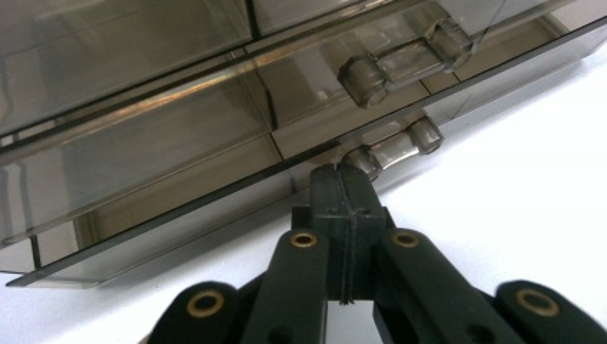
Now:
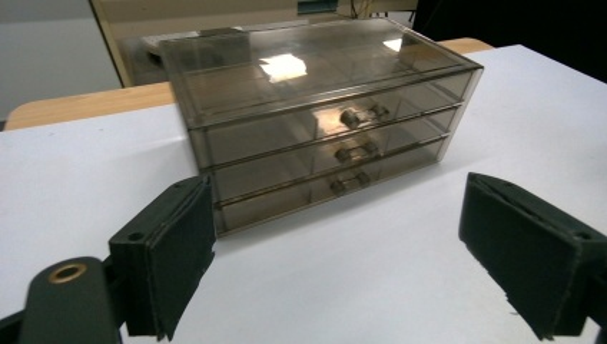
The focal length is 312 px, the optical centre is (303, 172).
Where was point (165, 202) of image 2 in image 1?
on the gripper
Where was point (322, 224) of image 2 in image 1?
hidden
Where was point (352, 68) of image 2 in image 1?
out of view
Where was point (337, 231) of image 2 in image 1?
hidden
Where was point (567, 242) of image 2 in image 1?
on the gripper
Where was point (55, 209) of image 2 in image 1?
out of view
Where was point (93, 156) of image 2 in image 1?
out of view
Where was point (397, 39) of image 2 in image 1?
out of view
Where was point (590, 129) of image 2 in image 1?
out of view
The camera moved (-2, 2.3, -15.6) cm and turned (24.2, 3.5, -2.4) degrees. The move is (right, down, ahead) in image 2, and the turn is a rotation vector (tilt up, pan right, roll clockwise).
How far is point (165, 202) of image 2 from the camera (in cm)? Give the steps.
In image 1: it moves with the camera, so can't triangulate
Depth by eye ≈ 7.8 cm
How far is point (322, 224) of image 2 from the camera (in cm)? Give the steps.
In image 1: hidden, so can't triangulate
Depth by eye ≈ 25.6 cm
